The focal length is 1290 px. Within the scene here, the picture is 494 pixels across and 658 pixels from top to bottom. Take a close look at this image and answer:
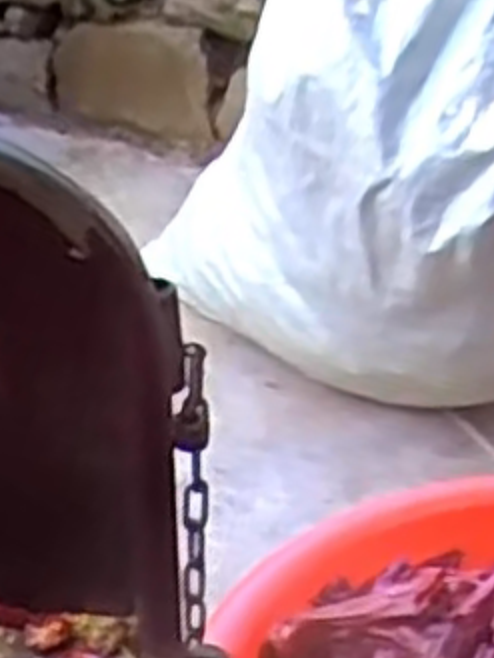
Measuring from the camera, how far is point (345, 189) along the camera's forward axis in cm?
124.9

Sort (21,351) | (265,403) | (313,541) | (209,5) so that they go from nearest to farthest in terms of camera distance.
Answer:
(21,351), (313,541), (265,403), (209,5)

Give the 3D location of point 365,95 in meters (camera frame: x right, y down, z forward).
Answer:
(0.109, -0.212, 1.216)

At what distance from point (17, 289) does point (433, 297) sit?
820 mm

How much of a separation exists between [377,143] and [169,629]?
0.76m

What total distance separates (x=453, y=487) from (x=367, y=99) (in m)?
0.41

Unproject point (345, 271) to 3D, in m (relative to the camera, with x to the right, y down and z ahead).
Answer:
(0.098, -0.057, 1.304)

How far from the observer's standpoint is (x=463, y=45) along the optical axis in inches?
46.19

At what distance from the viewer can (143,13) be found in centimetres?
198.4

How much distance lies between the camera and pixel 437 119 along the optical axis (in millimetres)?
1166

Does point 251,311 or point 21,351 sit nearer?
point 21,351

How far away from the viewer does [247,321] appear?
59.53 inches

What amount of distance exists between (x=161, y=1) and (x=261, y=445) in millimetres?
851

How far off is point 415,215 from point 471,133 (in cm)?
9.1

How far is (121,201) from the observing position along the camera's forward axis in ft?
6.33

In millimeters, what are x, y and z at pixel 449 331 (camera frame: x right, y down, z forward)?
(195, 2, 1246)

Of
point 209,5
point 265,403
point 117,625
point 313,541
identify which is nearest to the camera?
point 117,625

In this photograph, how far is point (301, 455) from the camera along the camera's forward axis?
4.511 feet

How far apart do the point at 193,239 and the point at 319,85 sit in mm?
336

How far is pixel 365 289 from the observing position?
1292 millimetres

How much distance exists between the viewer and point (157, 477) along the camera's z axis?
492 mm

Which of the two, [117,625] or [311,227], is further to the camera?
[311,227]

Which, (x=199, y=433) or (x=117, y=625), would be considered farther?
(x=117, y=625)
